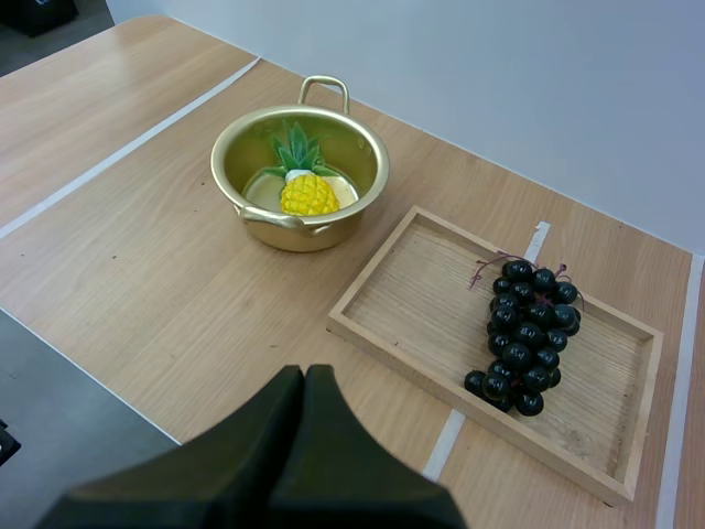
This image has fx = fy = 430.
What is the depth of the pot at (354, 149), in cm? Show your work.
Real size ~ 16.0 cm
Opposite edges: (263, 108), (348, 237)
Size in the image = sqrt((348 - 263)**2 + (237 - 108)**2) = 154 px
Distance from the camera = focal length * real size / size in the image = 430 * 16.0 / 154 = 44.7 cm
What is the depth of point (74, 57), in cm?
57.1
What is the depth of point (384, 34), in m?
0.490
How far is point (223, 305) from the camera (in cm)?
38.2
